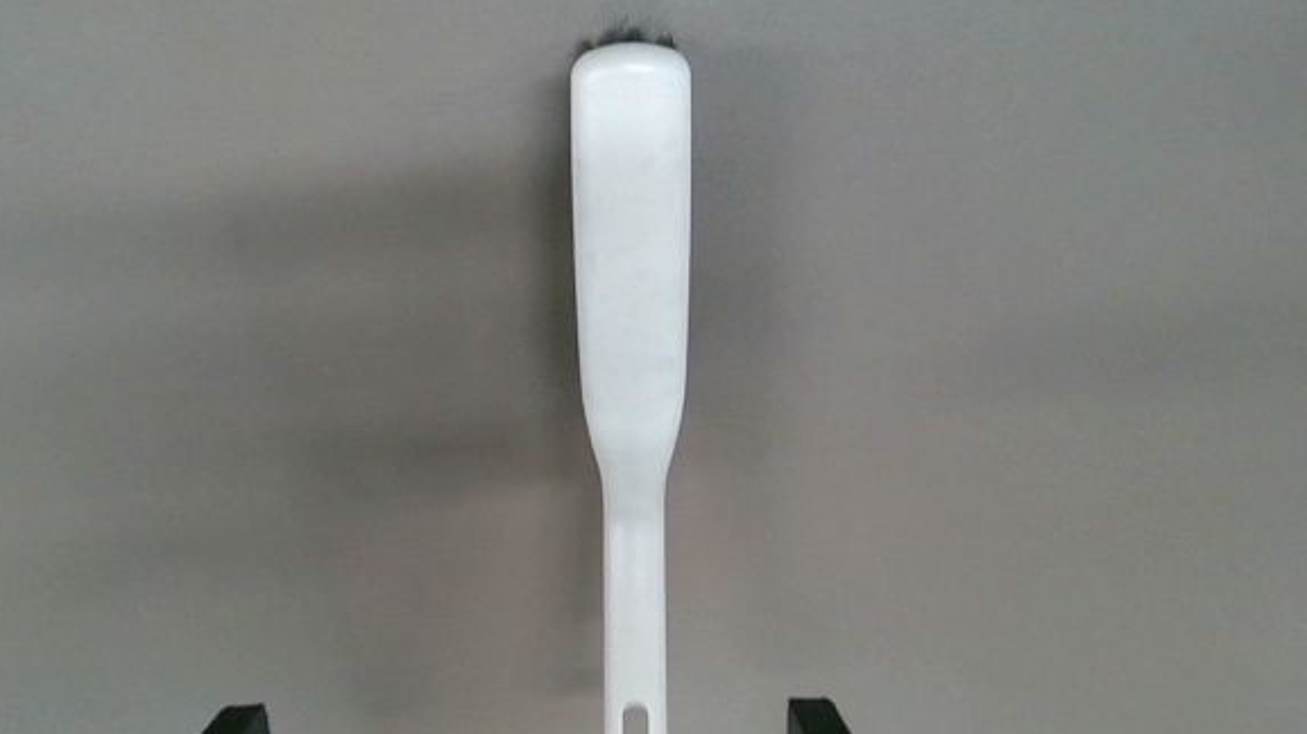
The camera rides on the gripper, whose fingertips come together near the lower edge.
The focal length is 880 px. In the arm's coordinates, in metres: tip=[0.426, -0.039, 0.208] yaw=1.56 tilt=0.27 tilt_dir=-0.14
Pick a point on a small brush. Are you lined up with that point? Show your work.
Small brush: at (630, 78)
Where the gripper would land: (573, 356)
Gap right in the image ≈ 0.021 m
Gap up in the image ≈ 0.107 m
Image right, in the arm's axes = (cos(yaw), sin(yaw)) = (cos(1.56), sin(1.56)) = (0.011, 1.000)
Image up, in the arm's axes = (-sin(yaw), cos(yaw)) = (-1.000, 0.011)
Move = gap right · image right + gap up · image up = 0.021 · (0.011, 1.000) + 0.107 · (-1.000, 0.011) = (-0.107, 0.022) m
New position = tip + move = (0.426, -0.039) + (-0.107, 0.022) = (0.319, -0.017) m
Distance to move = √((-0.107)² + 0.022²) = 0.109 m
Lined up (within 0.02 m)? 0.109 ≥ 0.02, so no
